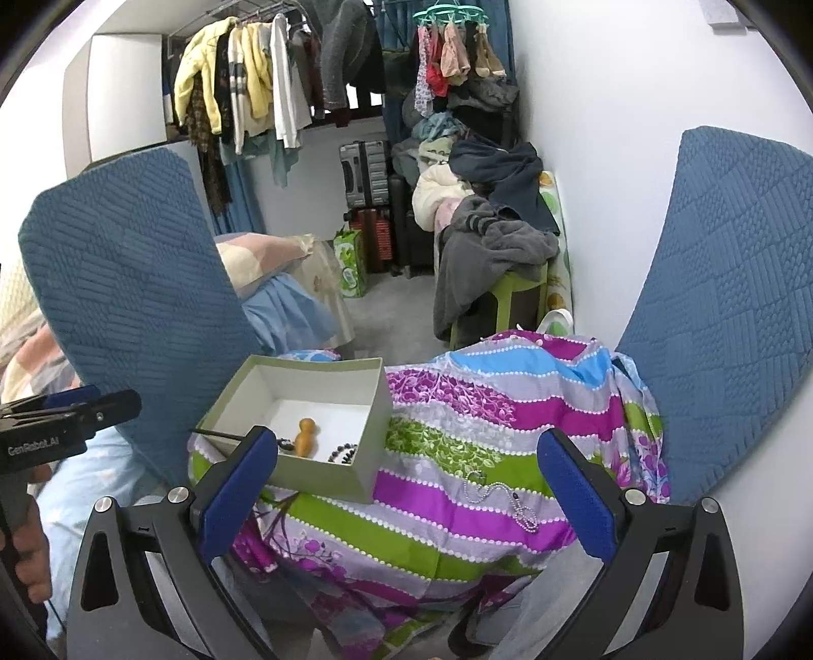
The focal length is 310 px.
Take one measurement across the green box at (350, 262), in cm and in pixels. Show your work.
Actual size ≈ 37.4 cm
Edge pixels: (347, 230), (354, 297)
Size in the image = √((354 - 347)² + (297 - 230)²) = 67 px
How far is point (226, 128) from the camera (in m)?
1.02
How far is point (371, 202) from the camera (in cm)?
168.7
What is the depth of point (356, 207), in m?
1.72
